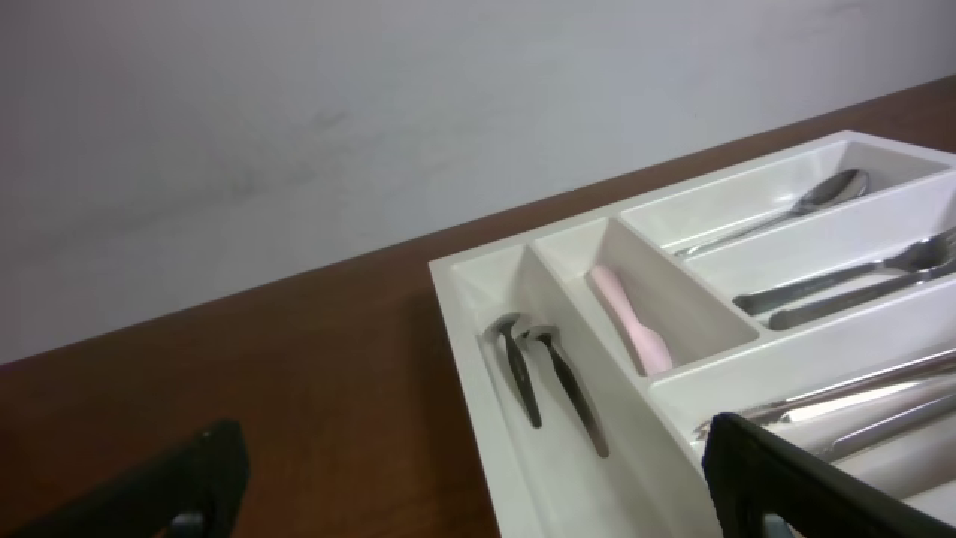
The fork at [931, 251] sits 42.6 cm from the gripper's fingertips.
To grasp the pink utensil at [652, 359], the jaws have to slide right.
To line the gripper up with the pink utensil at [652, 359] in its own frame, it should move 12.1 cm to the right and 13.3 cm down.
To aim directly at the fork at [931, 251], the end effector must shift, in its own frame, down.
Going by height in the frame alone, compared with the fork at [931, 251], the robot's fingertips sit lower.
